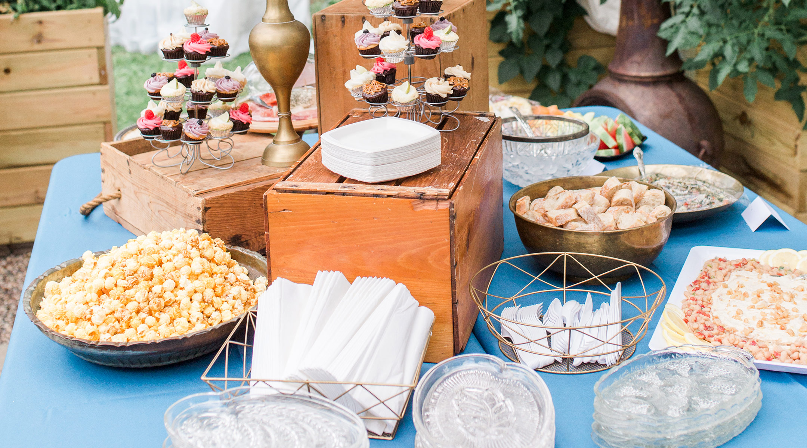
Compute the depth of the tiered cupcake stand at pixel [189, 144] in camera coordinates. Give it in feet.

6.6 feet

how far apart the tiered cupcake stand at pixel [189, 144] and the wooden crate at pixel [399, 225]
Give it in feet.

2.0 feet

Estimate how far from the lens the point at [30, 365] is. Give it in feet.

5.4 feet

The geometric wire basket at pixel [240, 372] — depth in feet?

5.3 feet

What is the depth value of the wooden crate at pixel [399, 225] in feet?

5.2 feet

